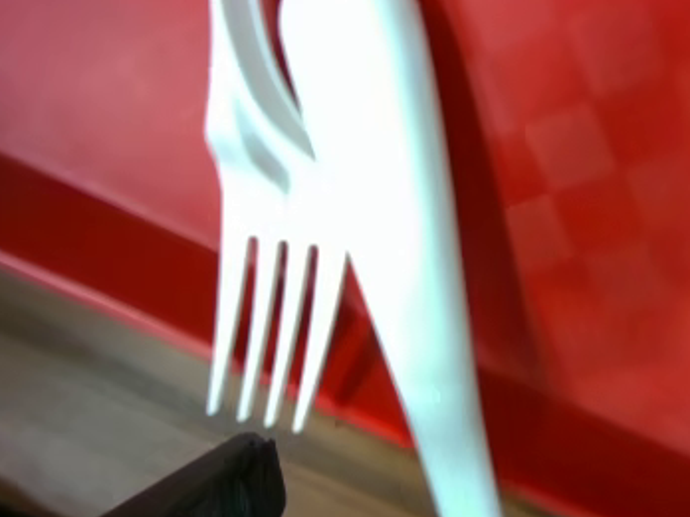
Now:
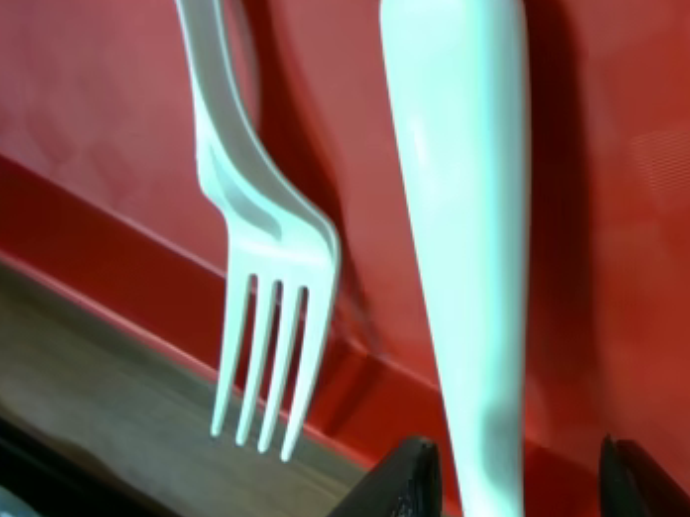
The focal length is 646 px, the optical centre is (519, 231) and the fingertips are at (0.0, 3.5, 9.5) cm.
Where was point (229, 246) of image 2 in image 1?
[228, 208]
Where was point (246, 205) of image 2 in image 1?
[262, 153]
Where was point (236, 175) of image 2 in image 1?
[259, 118]
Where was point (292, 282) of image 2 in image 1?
[299, 241]
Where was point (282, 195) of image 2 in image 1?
[299, 135]
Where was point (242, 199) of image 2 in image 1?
[259, 147]
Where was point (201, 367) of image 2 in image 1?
[191, 346]
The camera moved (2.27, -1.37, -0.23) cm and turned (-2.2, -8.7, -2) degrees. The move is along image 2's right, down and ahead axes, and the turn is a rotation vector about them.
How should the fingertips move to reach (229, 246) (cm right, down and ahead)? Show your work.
In image 1: (228, 208)
Lens distortion: small
With the camera's turn undone = (228, 208) rotated by (2.2, 8.7, 2) degrees = (340, 177)
Parallax in x = 340 - 229 = 111 px
Pixels from centre = 340 - 519 = -179 px
Depth = (focal length * move right - pixels from centre * move ahead) / parallax = (646 * 2.27 - (-179) * (-0.23)) / 111 = (1466.42 - 41.17) / 111 = 1425.25 / 111 = 12.8 cm
Right of the camera = (x - centre x) * depth / focal length = (229 - 519) * 12.8 / 646 = -5.7 cm
Down from the camera = (y - centre y) * depth / focal length = (246 - 231) * 12.8 / 646 = 0.3 cm
From the fingertips = (right, down, depth) - fingertips = (-5.7, 0.3, 12.8) - (0.0, 3.5, 9.5) = (-5.7, -3.2, 3.3) cm
Would the fingertips close on that exact spot? no
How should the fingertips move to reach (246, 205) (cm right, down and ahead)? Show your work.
In image 1: (262, 153)
Lens distortion: small
With the camera's turn undone = (262, 153) rotated by (2.2, 8.7, 2) degrees = (372, 125)
Parallax in x = 372 - 246 = 126 px
Pixels from centre = 372 - 519 = -147 px
Depth = (focal length * move right - pixels from centre * move ahead) / parallax = (646 * 2.27 - (-147) * (-0.23)) / 126 = (1466.42 - 33.81) / 126 = 1432.61 / 126 = 11.4 cm
Right of the camera = (x - centre x) * depth / focal length = (246 - 519) * 11.4 / 646 = -4.8 cm
Down from the camera = (y - centre y) * depth / focal length = (205 - 231) * 11.4 / 646 = -0.5 cm
From the fingertips = (right, down, depth) - fingertips = (-4.8, -0.5, 11.4) - (0.0, 3.5, 9.5) = (-4.8, -4.0, 1.9) cm
Would the fingertips close on that exact spot? no
